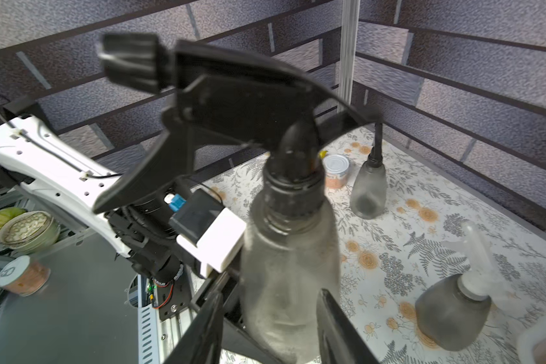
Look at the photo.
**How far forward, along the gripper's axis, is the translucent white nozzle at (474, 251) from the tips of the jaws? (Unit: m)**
0.147 meters

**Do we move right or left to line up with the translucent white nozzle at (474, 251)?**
right

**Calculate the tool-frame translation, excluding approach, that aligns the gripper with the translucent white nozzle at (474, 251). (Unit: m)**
right by 0.261 meters and down by 0.112 meters

